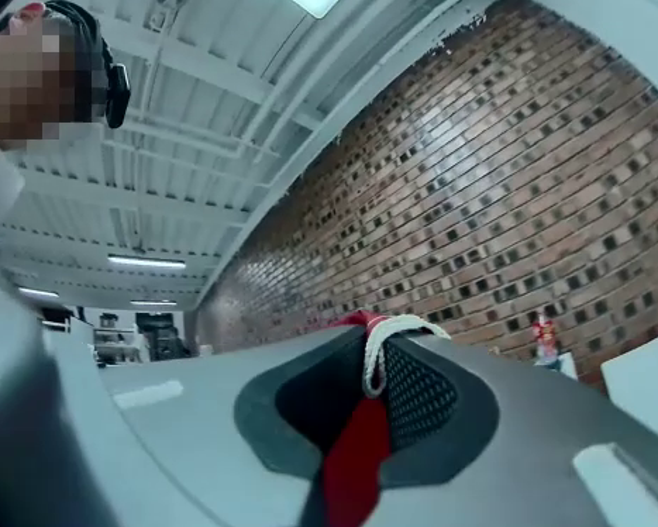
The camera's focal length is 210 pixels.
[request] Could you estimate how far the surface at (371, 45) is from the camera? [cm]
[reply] 105.5
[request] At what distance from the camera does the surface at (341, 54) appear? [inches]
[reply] 44.5
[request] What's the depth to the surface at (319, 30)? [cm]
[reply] 78.0
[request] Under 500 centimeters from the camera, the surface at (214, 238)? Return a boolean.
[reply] true
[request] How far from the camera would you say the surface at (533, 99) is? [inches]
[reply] 17.2
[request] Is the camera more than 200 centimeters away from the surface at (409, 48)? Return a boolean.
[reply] false
